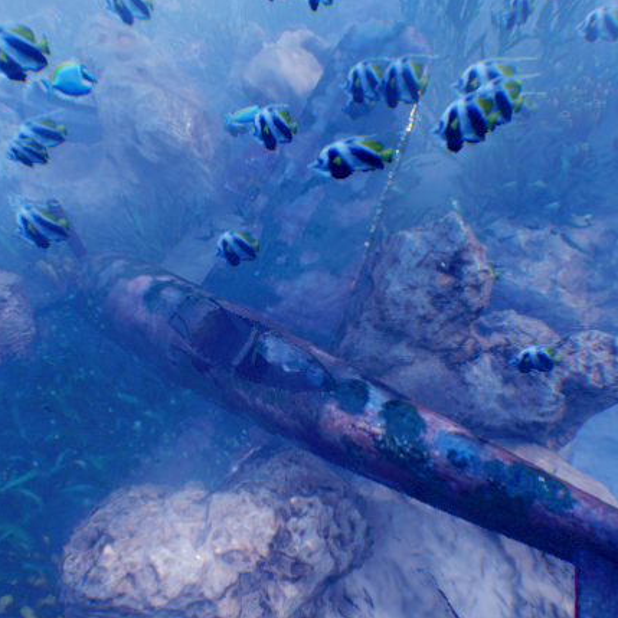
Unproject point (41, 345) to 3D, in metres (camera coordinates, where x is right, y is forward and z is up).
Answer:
(-4.66, 7.60, -0.64)

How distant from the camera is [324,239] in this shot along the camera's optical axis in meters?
7.65

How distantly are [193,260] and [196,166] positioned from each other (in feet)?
7.55

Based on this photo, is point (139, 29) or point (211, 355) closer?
point (211, 355)

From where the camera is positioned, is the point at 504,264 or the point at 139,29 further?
the point at 139,29

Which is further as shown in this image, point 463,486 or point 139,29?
point 139,29

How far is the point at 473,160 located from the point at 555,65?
8.02 feet

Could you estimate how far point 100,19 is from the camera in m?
11.7

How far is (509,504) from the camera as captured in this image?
3.82 metres

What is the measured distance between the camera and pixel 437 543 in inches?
189

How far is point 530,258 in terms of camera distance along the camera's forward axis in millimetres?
8381

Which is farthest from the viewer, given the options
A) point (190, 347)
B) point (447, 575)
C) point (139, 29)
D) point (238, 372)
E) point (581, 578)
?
point (139, 29)

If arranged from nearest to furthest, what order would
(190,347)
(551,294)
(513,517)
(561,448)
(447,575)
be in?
(513,517) < (447,575) < (190,347) < (551,294) < (561,448)

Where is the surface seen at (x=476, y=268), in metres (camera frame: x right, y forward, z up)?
(1.93, 5.65, 0.45)

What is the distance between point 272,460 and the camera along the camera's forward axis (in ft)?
17.9

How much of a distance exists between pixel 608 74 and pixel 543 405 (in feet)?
28.5

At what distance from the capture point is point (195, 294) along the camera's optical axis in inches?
248

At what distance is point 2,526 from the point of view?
16.9 ft

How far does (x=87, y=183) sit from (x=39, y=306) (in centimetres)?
331

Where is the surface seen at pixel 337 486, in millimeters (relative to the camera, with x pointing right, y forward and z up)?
(318, 5265, -2076)

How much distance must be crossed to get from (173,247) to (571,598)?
26.7 ft

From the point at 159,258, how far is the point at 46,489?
4.81 metres

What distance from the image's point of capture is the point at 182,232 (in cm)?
920
